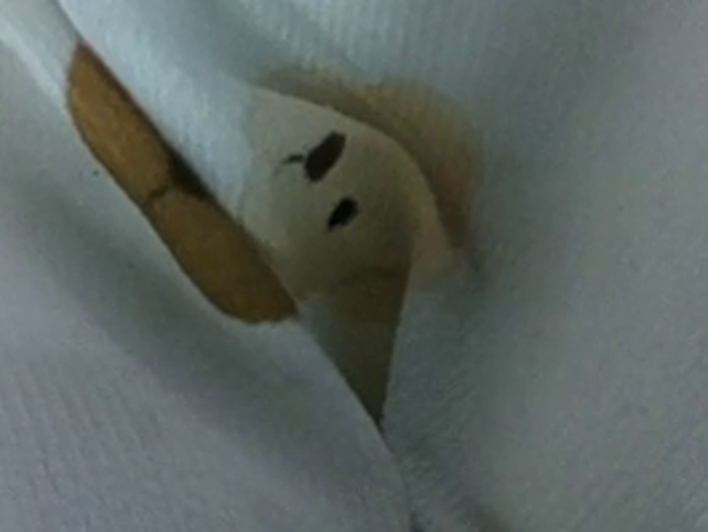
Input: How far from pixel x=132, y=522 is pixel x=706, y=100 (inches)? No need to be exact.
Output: 3 inches
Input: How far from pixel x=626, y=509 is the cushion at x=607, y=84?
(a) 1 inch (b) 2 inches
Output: (b) 2 inches
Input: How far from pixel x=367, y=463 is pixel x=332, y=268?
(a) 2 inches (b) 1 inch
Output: (b) 1 inch
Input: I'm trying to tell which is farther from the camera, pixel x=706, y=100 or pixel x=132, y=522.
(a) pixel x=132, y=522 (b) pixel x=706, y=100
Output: (b) pixel x=706, y=100
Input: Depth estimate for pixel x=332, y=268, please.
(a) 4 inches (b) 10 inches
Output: (a) 4 inches
